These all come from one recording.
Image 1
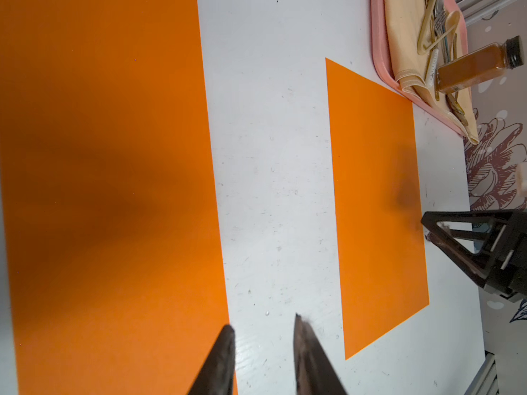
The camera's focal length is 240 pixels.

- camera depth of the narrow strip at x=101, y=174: 5.3 in.
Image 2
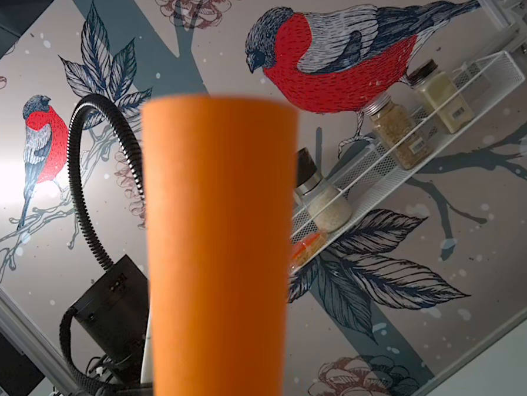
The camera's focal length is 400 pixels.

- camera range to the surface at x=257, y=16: 28.7 in.
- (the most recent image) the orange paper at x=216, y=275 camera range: 2.1 in.
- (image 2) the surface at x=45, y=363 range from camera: 28.5 in.
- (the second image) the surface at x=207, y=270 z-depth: 2.1 in.
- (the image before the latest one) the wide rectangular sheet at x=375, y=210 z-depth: 11.7 in.
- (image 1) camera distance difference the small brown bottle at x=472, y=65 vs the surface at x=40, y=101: 11.0 in.
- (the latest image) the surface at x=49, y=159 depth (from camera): 28.3 in.
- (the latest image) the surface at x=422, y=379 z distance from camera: 31.8 in.
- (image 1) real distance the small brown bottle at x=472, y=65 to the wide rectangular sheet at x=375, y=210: 12.8 in.
